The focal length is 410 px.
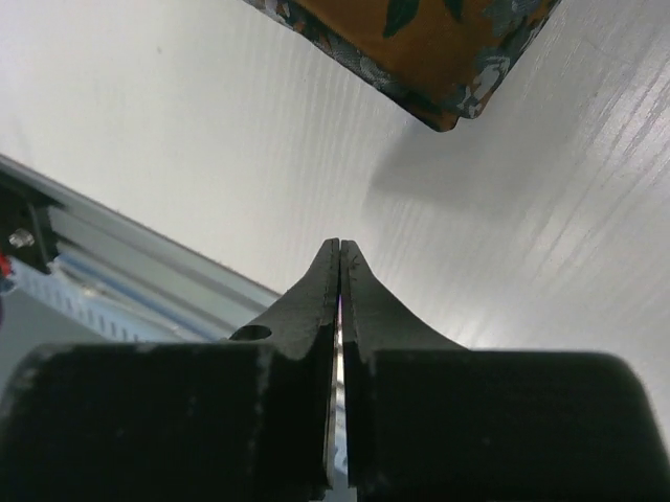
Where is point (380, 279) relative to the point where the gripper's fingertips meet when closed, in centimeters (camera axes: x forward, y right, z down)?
(3.8, 1.9, -0.9)

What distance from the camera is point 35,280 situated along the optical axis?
0.967 feet

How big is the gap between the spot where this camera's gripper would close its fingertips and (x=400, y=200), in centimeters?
5.3

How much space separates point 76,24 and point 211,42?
7.9 centimetres

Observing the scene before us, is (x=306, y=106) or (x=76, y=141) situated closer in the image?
(x=306, y=106)

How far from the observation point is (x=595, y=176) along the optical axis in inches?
5.53

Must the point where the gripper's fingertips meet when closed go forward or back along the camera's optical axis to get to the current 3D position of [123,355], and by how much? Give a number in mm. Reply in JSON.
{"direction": "back", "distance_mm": 116}

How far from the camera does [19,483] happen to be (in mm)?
28

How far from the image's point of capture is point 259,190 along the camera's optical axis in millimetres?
192

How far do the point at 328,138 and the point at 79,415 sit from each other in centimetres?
15.4

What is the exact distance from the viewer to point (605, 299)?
15.6 cm

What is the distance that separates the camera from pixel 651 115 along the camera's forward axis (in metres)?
0.13

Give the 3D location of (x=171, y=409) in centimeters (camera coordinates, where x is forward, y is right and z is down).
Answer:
(3.1, -1.3, 1.1)

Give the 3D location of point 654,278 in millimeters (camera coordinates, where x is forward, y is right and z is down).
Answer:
(146, 113, 6)

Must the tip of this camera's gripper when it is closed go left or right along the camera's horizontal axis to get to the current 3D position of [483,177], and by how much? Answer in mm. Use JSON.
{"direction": "right", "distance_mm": 54}

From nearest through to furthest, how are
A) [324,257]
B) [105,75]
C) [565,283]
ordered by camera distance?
[324,257], [565,283], [105,75]

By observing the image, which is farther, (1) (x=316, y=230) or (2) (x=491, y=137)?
(1) (x=316, y=230)

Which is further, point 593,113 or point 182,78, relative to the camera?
point 182,78

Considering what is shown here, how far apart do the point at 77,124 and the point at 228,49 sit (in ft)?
0.34

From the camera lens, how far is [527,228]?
0.512 ft

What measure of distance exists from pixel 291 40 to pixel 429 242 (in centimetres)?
9.9

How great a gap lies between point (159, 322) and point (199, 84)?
0.14 metres

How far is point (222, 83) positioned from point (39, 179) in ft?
0.49

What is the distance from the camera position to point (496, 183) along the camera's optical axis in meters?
0.15

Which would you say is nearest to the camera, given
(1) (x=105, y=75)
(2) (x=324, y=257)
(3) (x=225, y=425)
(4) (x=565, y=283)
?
(3) (x=225, y=425)

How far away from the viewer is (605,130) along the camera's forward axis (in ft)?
0.44

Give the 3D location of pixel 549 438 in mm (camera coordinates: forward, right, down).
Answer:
(30, 15, 13)
